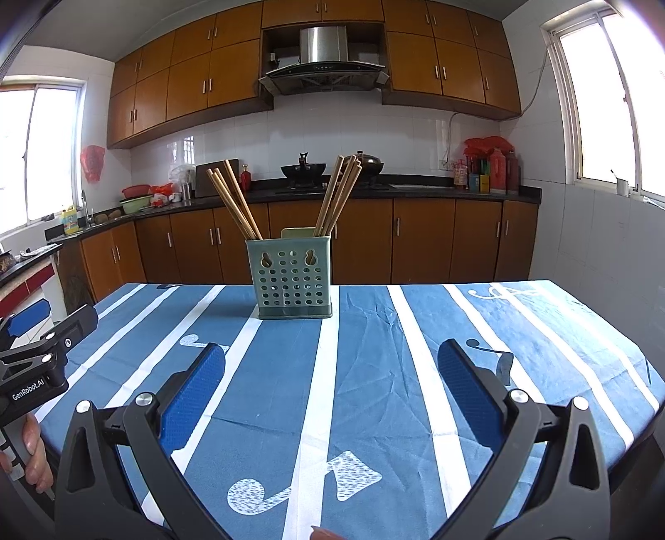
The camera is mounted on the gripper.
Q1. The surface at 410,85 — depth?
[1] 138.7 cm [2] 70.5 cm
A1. [1]

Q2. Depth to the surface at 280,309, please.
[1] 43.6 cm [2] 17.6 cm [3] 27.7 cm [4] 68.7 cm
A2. [1]

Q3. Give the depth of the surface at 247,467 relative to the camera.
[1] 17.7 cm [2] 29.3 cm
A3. [1]

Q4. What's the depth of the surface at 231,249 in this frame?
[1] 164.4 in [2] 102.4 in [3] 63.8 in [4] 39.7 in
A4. [3]

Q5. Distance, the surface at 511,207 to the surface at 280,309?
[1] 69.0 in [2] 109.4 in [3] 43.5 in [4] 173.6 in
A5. [1]

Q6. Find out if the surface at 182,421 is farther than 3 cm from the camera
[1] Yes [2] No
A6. [1]

